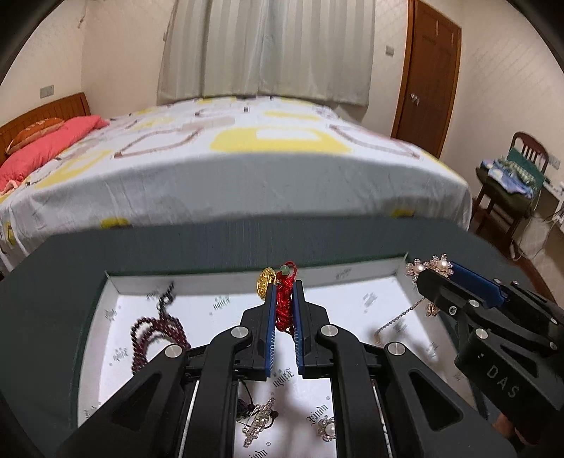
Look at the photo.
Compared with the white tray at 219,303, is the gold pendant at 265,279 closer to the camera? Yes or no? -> yes
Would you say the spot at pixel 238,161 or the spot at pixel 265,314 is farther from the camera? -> the spot at pixel 238,161
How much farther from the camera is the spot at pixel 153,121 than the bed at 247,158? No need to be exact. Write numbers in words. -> thirty-nine centimetres
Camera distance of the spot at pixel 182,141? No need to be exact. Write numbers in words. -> forty centimetres
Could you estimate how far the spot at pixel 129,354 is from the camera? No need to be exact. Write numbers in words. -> fourteen centimetres
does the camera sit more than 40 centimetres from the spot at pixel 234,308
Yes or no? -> no
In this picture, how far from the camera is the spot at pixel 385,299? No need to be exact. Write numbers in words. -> twenty-one centimetres
